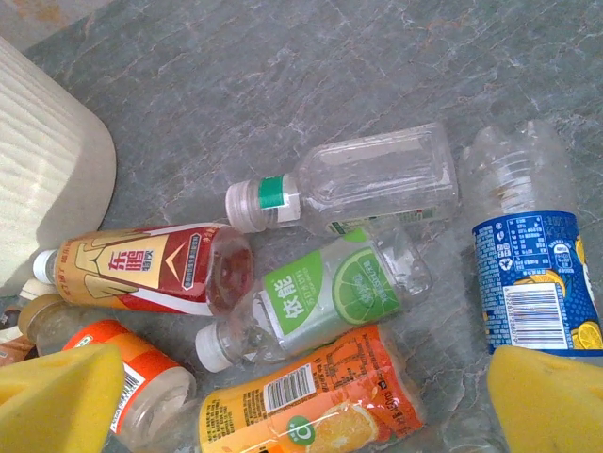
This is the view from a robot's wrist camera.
Where's the orange-labelled bottle at (312, 405) relative to you, gripper frame, all three ways (mm)?
4 millimeters right, 109 millimeters down, 72 millimeters forward.

Along the gripper's forward direction, how far do the fingertips have left to the blue-labelled bottle at (531, 283) (mm)?
Approx. 91 millimeters.

Relative to my gripper, is the red-and-gold bottle at (141, 269) on the left or the right?
Left.

whats the distance gripper tips -> the green-labelled bottle at (320, 301)
(in mm)
Approx. 132 millimeters.

State whether the blue-labelled bottle at (531, 283) appears left or right of the gripper.
Right.

The red-and-gold bottle at (141, 269): how far in front of the fingers, along the direction the hand points (mm)?
Approx. 147 millimeters.

